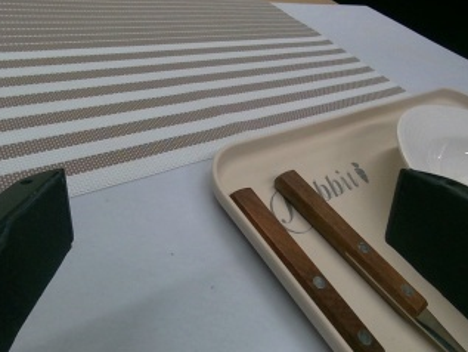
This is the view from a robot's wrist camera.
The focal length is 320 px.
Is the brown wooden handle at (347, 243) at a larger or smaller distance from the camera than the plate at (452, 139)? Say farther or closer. closer
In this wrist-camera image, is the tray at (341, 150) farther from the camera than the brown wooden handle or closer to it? farther
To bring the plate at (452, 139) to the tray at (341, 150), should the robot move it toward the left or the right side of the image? left
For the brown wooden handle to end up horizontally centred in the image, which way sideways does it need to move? left
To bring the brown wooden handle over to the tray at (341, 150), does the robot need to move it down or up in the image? up
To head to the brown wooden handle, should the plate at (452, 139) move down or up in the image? down
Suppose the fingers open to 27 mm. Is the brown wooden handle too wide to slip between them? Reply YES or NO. NO
